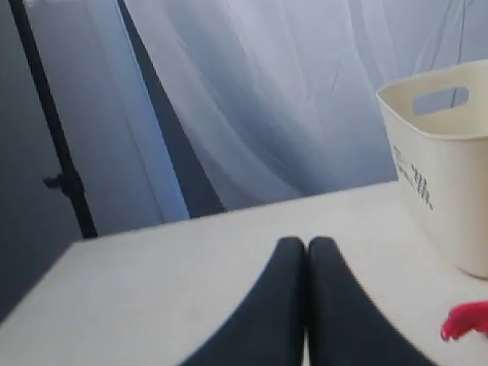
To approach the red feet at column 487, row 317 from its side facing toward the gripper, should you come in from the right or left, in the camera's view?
left

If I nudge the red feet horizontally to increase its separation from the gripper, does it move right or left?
right

